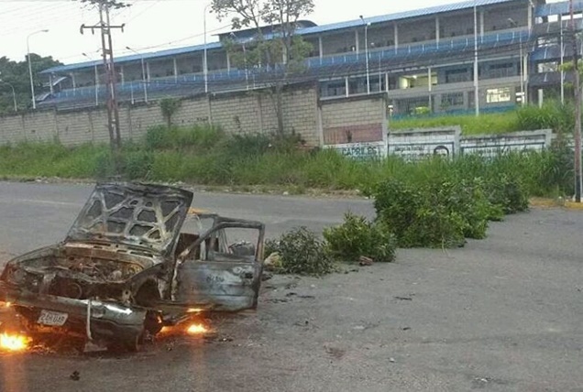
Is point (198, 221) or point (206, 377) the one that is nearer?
point (206, 377)

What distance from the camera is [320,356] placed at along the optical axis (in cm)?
582

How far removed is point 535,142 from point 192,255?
1786 cm

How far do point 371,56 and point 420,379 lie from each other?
48624 millimetres

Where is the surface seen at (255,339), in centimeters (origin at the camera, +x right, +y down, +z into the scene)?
(-37, 146, 643)

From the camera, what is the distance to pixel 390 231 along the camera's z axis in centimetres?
1247

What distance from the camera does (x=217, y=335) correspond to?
6.50 metres

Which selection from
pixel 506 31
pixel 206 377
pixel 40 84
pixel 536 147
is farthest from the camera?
pixel 40 84

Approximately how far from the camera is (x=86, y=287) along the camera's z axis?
555cm

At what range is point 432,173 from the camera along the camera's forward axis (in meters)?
21.2

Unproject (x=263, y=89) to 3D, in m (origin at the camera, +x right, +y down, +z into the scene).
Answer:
(-1.16, -4.42, 26.08)

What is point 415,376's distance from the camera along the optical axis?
5.25m

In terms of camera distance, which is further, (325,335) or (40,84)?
(40,84)

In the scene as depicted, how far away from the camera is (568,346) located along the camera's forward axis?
20.2ft

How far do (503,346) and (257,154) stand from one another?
19.5m

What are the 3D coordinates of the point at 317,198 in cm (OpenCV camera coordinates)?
(86, 8, 2088)

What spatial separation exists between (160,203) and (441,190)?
309 inches

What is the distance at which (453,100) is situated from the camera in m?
53.4

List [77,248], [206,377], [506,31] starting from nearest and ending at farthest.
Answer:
[206,377], [77,248], [506,31]

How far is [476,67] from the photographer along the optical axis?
155ft

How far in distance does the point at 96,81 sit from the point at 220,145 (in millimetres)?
34361

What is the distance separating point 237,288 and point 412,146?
58.6ft

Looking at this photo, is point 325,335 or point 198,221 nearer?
point 325,335
